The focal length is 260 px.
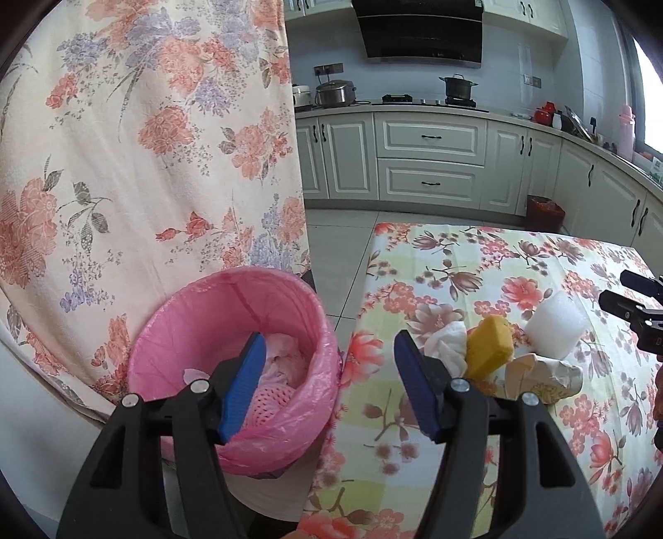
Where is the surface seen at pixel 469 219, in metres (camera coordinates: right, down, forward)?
(1.003, -0.384, 1.622)

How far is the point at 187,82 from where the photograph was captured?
258 mm

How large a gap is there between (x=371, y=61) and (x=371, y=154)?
904 millimetres

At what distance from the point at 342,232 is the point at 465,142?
3.405 ft

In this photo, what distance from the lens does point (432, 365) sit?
89 millimetres

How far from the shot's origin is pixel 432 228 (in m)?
0.47

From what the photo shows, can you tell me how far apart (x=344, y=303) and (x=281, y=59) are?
1.02m

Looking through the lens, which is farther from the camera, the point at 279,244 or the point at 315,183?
the point at 315,183

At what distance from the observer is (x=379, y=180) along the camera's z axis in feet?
5.52

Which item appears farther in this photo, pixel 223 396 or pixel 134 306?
pixel 134 306

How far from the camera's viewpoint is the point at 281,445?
0.15 m

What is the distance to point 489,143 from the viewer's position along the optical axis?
124.1 centimetres

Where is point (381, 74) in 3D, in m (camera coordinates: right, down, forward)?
(0.412, -1.592, 1.564)

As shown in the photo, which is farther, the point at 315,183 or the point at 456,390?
the point at 315,183

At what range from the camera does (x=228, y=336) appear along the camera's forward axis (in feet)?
1.23

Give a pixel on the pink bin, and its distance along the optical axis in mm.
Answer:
(200, 325), 336 mm

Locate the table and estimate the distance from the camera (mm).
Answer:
(477, 257), 391 mm

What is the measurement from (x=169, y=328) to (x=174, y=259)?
10.4 cm

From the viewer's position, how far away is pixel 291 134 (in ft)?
1.83
